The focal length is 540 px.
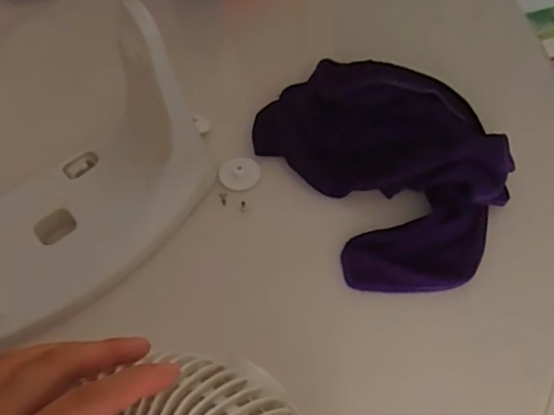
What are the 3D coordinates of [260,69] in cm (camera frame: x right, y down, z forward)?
(-2.1, -17.9, 70.6)

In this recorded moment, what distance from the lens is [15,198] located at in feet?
1.569

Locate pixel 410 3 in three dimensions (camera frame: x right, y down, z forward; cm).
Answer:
(16.0, -24.5, 65.4)

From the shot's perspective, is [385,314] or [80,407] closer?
[80,407]

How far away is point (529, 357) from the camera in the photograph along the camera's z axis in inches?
14.79

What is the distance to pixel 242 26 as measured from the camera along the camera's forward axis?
26.67 inches

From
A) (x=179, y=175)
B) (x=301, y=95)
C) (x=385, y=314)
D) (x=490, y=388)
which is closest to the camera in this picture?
(x=490, y=388)

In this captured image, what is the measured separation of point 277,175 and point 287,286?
0.335 feet

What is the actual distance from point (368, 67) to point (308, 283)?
0.208 m

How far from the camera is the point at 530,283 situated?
0.402 m

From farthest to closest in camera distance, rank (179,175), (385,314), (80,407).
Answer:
(179,175) > (385,314) > (80,407)

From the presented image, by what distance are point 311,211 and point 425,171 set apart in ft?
0.324

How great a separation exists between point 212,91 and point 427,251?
405 mm

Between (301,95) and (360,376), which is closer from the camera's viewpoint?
(360,376)

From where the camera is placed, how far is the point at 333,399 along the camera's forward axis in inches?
15.33

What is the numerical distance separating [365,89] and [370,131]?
45 mm

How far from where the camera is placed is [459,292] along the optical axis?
406 mm

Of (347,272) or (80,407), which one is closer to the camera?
(80,407)

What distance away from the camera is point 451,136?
0.439 m

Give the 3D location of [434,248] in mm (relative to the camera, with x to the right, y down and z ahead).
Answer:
(120, 32, 417)

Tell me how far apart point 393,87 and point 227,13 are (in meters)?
0.288

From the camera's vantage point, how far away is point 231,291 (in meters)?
0.442

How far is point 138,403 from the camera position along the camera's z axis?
0.244 meters
